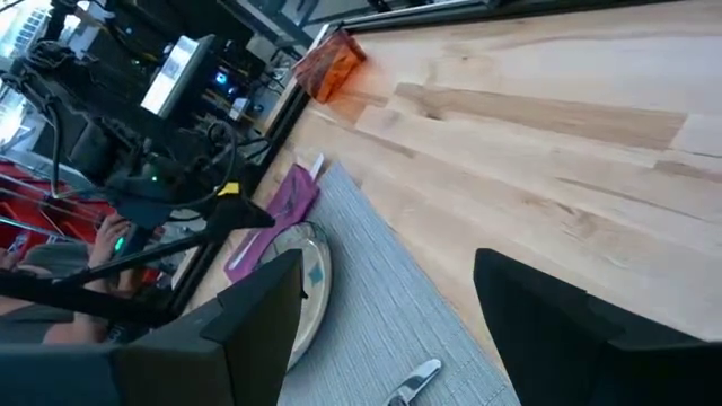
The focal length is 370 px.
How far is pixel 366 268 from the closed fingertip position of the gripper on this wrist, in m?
0.313

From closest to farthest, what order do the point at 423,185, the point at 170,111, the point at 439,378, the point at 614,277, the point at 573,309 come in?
the point at 573,309, the point at 614,277, the point at 439,378, the point at 423,185, the point at 170,111

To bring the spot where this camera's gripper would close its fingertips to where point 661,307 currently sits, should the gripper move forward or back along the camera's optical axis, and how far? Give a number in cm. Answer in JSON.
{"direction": "forward", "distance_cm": 10.7}

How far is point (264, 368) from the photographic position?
7.4cm

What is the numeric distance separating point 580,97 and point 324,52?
449mm

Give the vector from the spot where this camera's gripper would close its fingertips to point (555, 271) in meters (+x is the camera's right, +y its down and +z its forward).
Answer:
(0.134, 0.029, 0.160)

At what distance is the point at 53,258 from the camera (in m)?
1.250

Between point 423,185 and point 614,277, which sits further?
point 423,185

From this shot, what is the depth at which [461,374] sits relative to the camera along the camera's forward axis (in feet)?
0.938

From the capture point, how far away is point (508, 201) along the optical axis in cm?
32.2

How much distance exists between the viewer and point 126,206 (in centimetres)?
41.6

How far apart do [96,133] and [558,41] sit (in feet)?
1.722

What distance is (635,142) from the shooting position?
0.871ft

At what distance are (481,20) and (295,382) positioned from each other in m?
0.491

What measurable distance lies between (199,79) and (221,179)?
27.89 inches

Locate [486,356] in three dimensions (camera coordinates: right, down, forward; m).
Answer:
(0.097, 0.114, 0.278)

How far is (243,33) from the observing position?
3610 mm

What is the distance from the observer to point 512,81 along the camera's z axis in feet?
1.237

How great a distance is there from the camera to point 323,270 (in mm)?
449

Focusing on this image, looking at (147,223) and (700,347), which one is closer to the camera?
(700,347)

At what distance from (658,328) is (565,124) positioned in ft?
0.963

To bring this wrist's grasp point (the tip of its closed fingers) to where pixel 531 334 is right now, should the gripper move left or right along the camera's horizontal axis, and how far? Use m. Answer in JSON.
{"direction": "right", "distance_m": 0.027}

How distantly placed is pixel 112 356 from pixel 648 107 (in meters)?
0.345

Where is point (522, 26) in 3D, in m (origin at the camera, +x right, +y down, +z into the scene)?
(0.179, -0.197, 0.400)

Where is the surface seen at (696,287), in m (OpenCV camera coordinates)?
(0.193, 0.046, 0.209)

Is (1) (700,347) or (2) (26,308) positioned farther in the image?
(2) (26,308)

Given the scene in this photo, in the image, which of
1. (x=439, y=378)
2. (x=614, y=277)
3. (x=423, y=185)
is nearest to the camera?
(x=614, y=277)
